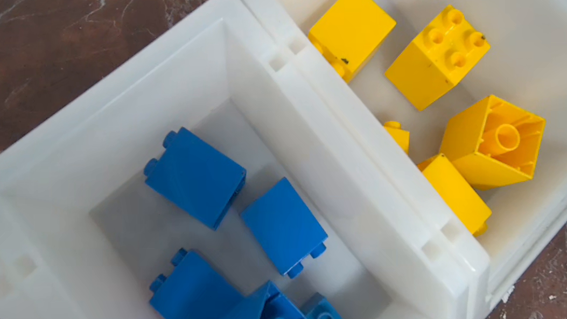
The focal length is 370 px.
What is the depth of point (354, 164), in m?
0.138
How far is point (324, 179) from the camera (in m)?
0.166
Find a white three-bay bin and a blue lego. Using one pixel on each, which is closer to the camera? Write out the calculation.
White three-bay bin: pixel (36, 257), depth ~ 12.2 cm
Blue lego: pixel (194, 174), depth ~ 17.7 cm
Depths: 12.2 < 17.7
Answer: white three-bay bin
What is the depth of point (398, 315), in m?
0.191
